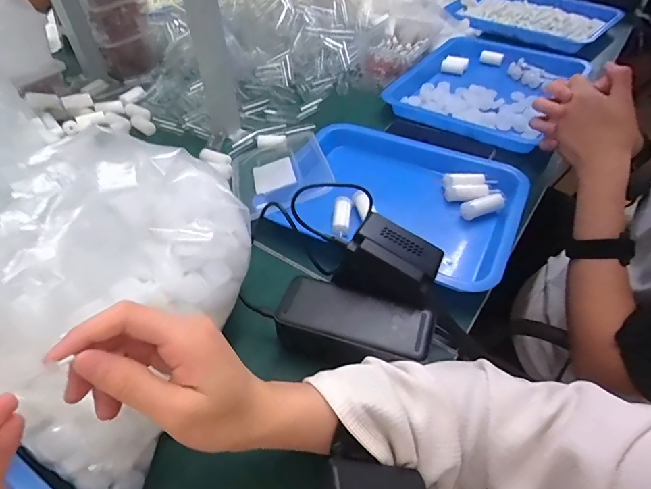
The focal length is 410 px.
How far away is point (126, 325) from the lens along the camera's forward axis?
0.22 meters

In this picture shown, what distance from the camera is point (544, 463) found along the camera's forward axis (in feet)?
0.85

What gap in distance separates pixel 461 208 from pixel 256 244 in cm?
24.5

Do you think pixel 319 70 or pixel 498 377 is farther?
pixel 319 70

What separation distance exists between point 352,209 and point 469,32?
0.61m

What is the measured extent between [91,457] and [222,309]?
132 mm

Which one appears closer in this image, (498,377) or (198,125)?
(498,377)

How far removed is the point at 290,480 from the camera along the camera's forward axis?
30.9cm

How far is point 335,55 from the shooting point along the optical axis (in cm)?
74.0

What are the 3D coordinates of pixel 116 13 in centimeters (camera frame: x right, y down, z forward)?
(-37.6, -41.5, 73.7)

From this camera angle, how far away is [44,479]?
268mm

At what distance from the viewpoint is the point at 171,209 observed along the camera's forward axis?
1.127 feet

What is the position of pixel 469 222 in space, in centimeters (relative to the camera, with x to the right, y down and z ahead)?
(17.0, -2.6, 48.3)

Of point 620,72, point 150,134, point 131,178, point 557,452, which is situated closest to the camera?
point 557,452

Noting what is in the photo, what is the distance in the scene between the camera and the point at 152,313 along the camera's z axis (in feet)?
0.74

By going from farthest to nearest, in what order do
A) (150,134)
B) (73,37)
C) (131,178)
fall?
(73,37)
(150,134)
(131,178)

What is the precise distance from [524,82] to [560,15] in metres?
0.30

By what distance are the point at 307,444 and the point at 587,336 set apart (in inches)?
14.03

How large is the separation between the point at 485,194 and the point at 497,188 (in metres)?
0.03

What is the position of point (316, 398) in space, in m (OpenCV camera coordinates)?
(-0.006, 0.100, 0.266)

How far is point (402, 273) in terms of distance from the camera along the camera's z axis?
335 mm

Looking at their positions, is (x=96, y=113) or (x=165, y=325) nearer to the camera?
(x=165, y=325)

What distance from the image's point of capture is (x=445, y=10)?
87.5cm
